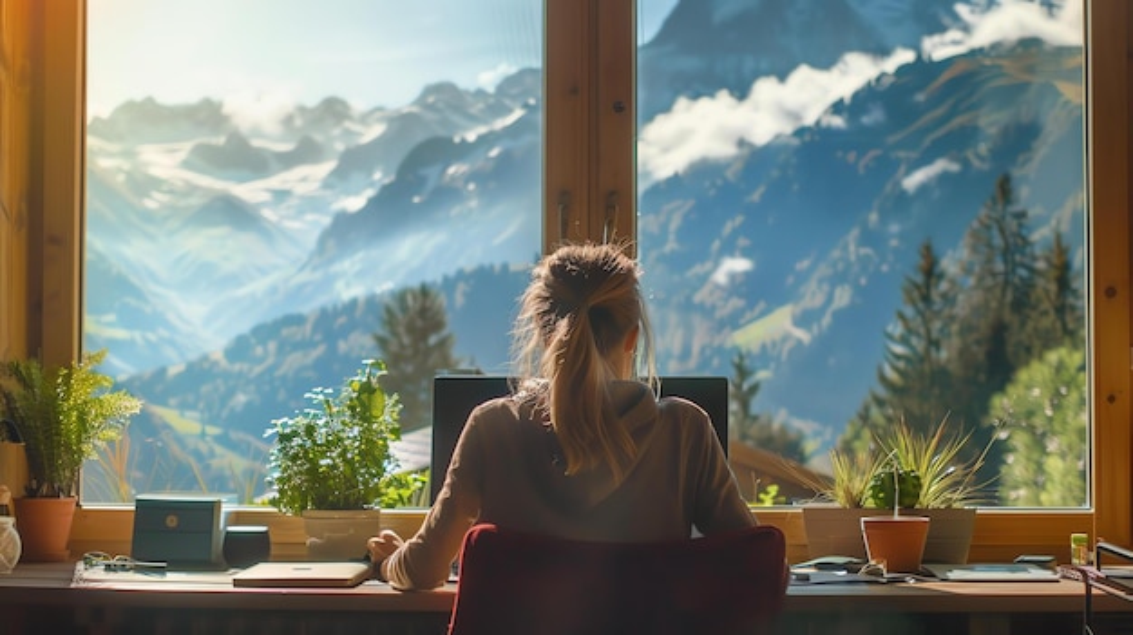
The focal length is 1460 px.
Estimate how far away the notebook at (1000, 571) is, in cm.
293.0
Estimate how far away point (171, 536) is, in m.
3.062
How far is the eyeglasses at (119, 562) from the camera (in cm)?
299.2
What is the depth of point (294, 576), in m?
2.738
